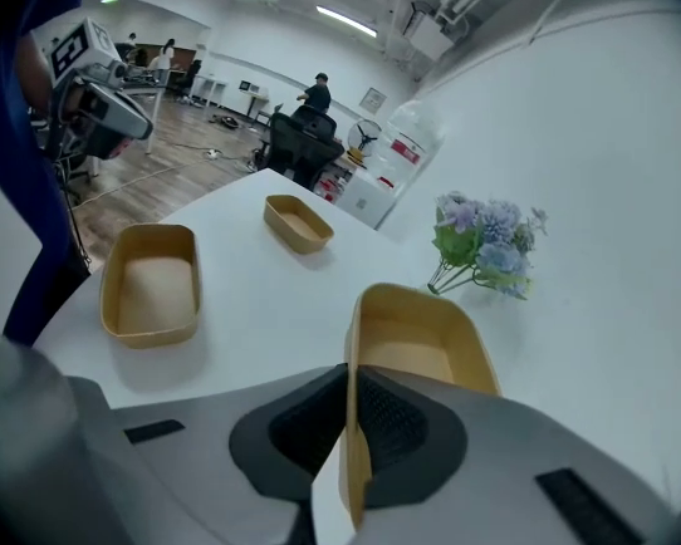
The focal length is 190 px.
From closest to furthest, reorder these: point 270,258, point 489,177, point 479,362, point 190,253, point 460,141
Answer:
point 479,362 < point 190,253 < point 270,258 < point 489,177 < point 460,141

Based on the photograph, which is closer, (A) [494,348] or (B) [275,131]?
(A) [494,348]

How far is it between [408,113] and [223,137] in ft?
11.250

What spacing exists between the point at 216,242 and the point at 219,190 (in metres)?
0.190

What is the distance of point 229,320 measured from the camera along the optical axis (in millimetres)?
241

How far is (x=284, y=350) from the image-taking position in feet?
0.839

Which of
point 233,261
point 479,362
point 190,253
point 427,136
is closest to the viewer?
point 479,362

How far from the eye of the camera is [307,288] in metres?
0.359

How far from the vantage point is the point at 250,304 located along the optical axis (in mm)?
275

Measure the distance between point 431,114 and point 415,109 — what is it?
0.313ft

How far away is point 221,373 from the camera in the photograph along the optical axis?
0.194 m

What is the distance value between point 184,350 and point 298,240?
0.285m

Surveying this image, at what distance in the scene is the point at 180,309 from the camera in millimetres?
204

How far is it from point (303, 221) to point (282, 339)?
32.7 cm

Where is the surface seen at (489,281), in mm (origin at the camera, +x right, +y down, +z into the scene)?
(221, 14, 237)

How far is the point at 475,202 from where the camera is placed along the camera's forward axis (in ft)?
0.887

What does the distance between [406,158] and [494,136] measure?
1.753 feet

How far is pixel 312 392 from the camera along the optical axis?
0.074 meters

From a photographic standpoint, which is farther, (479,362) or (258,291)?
(258,291)

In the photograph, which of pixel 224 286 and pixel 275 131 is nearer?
pixel 224 286

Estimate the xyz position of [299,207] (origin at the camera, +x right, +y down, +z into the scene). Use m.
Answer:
(-0.110, -0.172, 0.489)

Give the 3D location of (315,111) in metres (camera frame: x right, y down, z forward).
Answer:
(-0.174, -1.054, 1.022)

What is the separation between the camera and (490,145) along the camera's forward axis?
0.480 m
